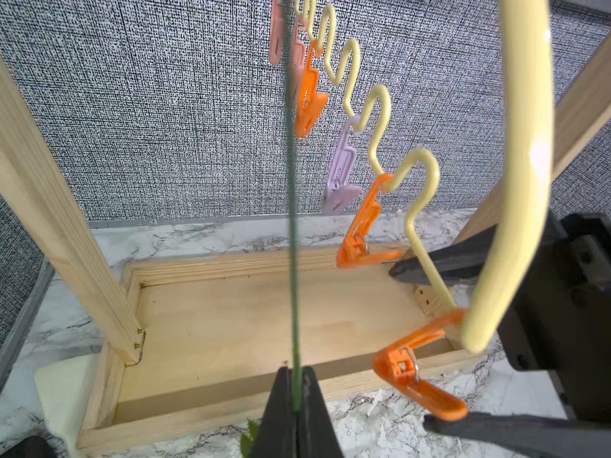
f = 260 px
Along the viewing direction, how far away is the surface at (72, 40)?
350 mm, roughly.

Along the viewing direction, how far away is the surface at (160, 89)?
427 mm, roughly.

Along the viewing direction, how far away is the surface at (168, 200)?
553 mm, roughly.

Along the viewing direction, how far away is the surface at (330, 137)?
579 mm, roughly.

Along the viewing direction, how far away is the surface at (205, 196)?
579 mm, roughly.

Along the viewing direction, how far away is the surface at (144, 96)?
425 mm, roughly.

